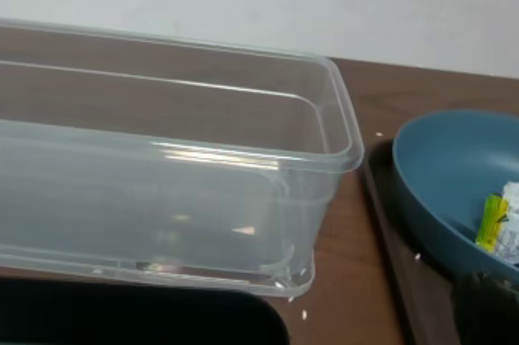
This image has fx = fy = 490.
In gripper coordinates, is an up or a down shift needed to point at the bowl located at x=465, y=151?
Down
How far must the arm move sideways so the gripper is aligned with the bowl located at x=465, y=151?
Right 21.1 cm
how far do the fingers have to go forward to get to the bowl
29.7 cm
